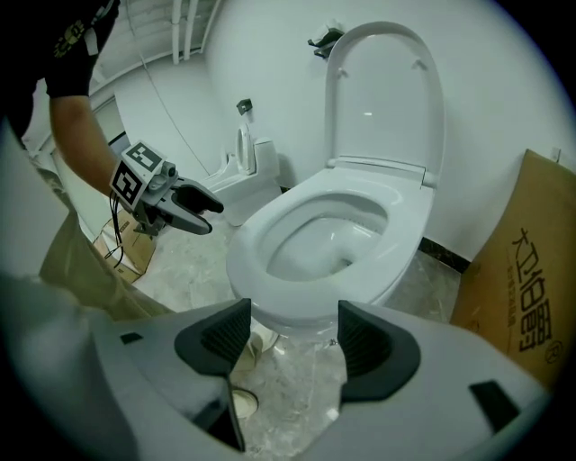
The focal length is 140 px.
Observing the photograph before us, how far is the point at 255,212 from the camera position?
4.176 ft

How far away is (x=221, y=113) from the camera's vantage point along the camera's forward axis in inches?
68.08

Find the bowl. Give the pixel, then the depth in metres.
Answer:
(315, 271), 0.484 metres

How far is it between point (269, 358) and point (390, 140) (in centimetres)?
90.0

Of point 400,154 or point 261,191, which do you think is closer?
point 400,154

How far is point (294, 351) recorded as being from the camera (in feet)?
1.450

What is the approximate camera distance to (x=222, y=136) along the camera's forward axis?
1.936m

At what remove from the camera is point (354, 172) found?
417 mm

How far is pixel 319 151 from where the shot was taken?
874mm

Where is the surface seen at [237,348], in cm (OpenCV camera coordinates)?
(-3.4, 7.4, 6.9)

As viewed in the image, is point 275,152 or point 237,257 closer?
point 237,257

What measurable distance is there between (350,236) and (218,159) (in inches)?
101.10

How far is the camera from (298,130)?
892mm

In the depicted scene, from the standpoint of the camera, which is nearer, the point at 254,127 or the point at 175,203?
the point at 175,203

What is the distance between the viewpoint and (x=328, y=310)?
135 millimetres

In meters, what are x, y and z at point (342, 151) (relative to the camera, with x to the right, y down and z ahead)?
(0.207, -0.320, 0.461)

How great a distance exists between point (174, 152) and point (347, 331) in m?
2.841

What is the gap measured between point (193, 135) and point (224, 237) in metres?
1.990
